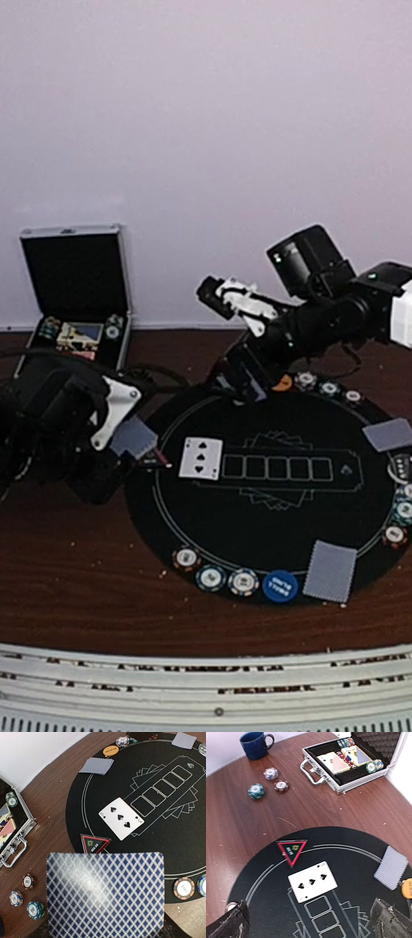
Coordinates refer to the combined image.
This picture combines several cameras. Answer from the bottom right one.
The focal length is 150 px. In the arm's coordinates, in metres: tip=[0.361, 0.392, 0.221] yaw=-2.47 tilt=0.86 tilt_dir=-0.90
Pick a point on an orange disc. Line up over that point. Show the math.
Orange disc: at (410, 888)
Spot straight below the gripper: (312, 903)
Gap right in the picture: about 0.233 m
Gap up in the picture: about 0.006 m
Picture right, in the arm's axes = (cos(yaw), sin(yaw)) = (cos(-2.47), sin(-2.47)) = (-0.783, -0.622)
Picture up, in the arm's axes = (-sin(yaw), cos(yaw)) = (0.622, -0.783)
Move = gap right * picture right + gap up * picture up = 0.233 * (-0.783, -0.622) + 0.006 * (0.622, -0.783) = (-0.179, -0.150) m
Target = tip + move = (0.361, 0.392) + (-0.179, -0.150) = (0.182, 0.242) m
Length of the move = sqrt((-0.179)^2 + (-0.150)^2) = 0.234 m
Lined up before moving (within 0.02 m)? 0.234 >= 0.02, so no
